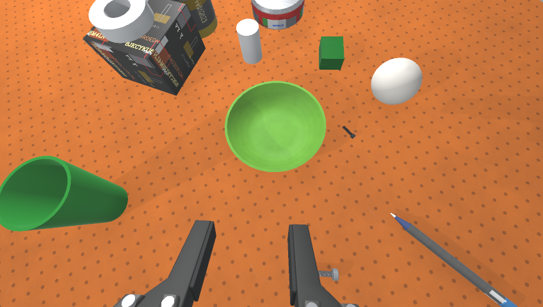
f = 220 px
Prompt: How far is the pen at (x=456, y=264) from me, looking through this camera? Use a full sentence.
Response: Looking through the camera, the pen at (x=456, y=264) is about 223 millimetres away.

Prompt: Could you check which is nearer to the camera, the block at (x=331, y=53) or the ball at (x=396, y=81)? Use a full sentence.
Response: The nearer to the camera, of the block at (x=331, y=53) and the ball at (x=396, y=81), is the ball.

Prompt: Who is nearer to the camera, the bolt at (x=330, y=274) or the bowl at (x=275, y=126)? Use a full sentence.
Response: Of the bolt at (x=330, y=274) and the bowl at (x=275, y=126), nearest the camera position is the bolt.

Prompt: What's the range from the camera to the spot at (x=12, y=222)? Use a full sentence.
Response: The range from the camera to the spot at (x=12, y=222) is 186 millimetres.

Prompt: how far away is the spot at (x=387, y=171) from the camera in this shot
Use a full sentence.
Response: The depth of the spot at (x=387, y=171) is 269 millimetres.

Prompt: In this photo, does the cylinder at (x=250, y=40) lie less than 230 millimetres from the point the shot was taken from? (Y/N)
Response: N

Prompt: What's the distance between the block at (x=331, y=53) and the spot at (x=387, y=171)? Use a full sentence.
Response: In the real scene, the block at (x=331, y=53) and the spot at (x=387, y=171) are separated by 177 millimetres, point to point.

Prompt: Can you tell me which is farther away, the spot at (x=4, y=106) or the spot at (x=372, y=229)? Use a full sentence.
Response: Comparing the spot at (x=4, y=106) with the spot at (x=372, y=229), the object at greater depth is the spot at (x=4, y=106).

